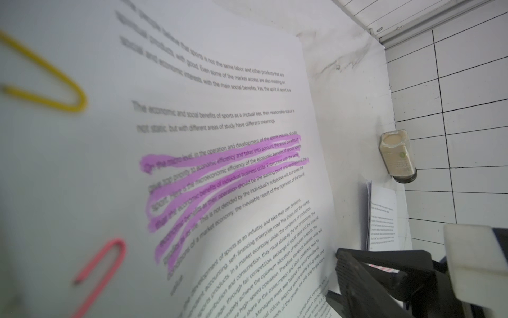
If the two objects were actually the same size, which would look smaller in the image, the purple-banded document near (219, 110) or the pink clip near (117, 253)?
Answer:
the purple-banded document
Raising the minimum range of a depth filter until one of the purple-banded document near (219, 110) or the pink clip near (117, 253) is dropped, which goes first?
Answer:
the pink clip
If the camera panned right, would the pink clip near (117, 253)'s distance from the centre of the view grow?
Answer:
yes
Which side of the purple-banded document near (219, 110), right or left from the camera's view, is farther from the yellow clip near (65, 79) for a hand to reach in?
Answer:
right
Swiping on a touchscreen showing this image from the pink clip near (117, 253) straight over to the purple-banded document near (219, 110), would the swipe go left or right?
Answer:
right
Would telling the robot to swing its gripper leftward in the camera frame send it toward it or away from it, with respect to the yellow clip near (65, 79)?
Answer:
toward it
